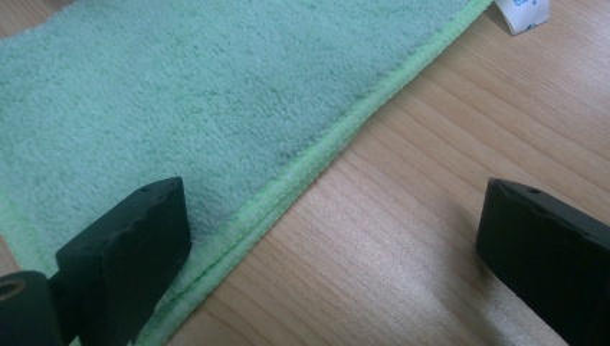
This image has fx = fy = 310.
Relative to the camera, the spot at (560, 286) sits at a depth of 0.063 metres.
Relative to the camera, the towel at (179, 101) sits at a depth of 0.110 metres.
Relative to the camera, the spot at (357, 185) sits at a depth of 0.107 metres.
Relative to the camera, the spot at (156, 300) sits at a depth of 0.071 metres.
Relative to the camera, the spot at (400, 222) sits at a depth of 0.101 metres.
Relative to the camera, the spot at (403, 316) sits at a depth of 0.090 metres.
